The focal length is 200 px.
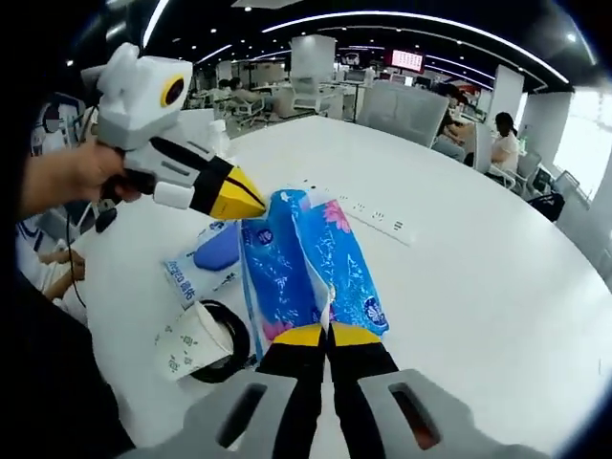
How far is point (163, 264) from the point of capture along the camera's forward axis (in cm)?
25.3

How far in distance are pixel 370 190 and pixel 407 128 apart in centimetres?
64.4

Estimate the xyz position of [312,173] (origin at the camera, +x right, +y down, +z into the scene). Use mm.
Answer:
(-30, -149, 500)

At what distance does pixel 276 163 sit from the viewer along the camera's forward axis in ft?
1.760

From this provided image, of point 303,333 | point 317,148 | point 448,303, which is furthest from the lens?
point 317,148

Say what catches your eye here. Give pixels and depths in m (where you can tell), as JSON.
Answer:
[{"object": "white table", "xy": [478, 288], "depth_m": 0.274}, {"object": "blue flowered tissue pack", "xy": [306, 263], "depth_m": 0.138}, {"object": "black ring", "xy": [233, 333]}, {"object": "tipped paper cup", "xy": [186, 344], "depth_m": 0.138}, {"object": "power strip", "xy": [368, 212], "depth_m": 0.397}]

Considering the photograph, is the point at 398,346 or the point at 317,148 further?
the point at 317,148

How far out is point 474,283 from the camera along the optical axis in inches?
11.07

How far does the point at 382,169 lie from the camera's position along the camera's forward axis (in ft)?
1.779

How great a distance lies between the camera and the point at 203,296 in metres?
0.238

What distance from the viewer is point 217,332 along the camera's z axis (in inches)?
6.84

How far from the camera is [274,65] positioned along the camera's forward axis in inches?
146.32

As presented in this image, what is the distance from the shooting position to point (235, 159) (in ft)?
1.071

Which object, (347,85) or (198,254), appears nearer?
(198,254)

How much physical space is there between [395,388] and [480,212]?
0.565 m

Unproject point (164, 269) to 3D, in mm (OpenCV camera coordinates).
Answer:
(-282, 66, 273)

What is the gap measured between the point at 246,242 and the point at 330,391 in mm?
186

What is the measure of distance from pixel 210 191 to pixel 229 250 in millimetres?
183
